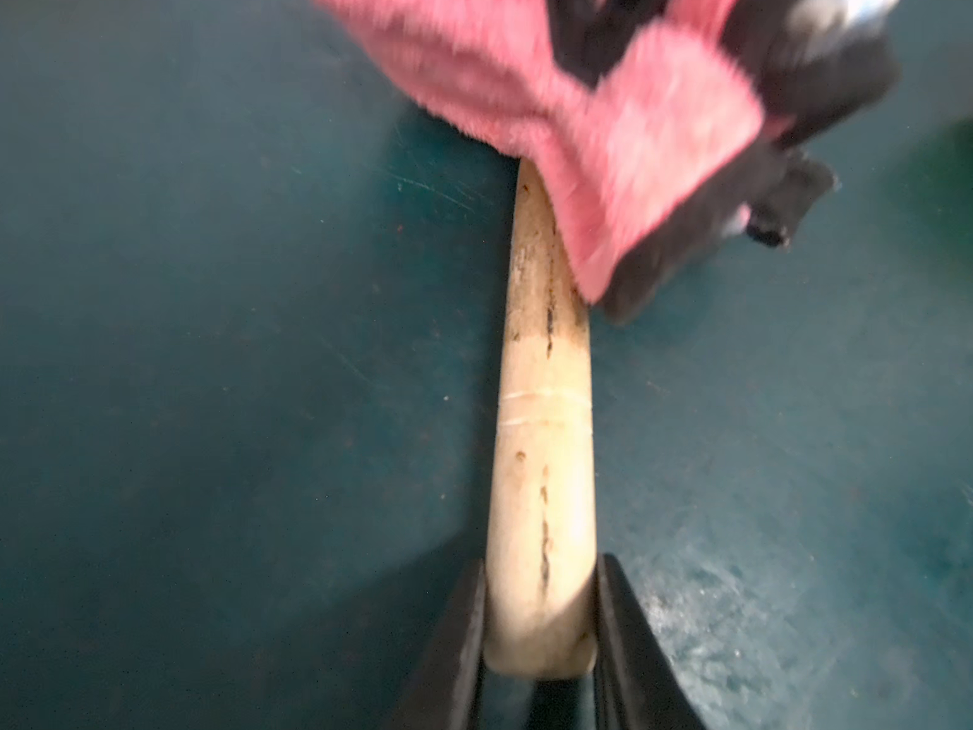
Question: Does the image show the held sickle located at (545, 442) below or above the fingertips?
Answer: above

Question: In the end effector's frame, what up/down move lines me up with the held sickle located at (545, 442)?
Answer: up 32 mm

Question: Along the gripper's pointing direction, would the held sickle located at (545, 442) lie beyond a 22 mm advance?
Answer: no

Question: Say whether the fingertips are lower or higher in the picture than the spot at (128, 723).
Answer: higher

